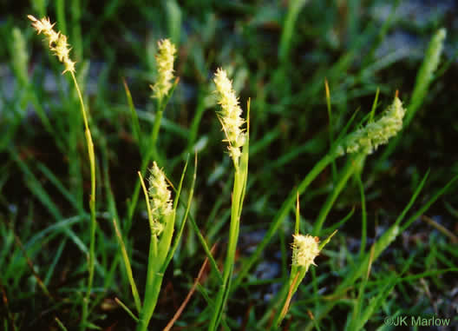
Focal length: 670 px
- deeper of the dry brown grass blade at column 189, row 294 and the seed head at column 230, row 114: dry brown grass blade
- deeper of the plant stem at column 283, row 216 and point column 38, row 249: point column 38, row 249
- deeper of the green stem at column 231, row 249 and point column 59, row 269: point column 59, row 269
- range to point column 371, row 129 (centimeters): 36.3
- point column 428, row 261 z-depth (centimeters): 50.5
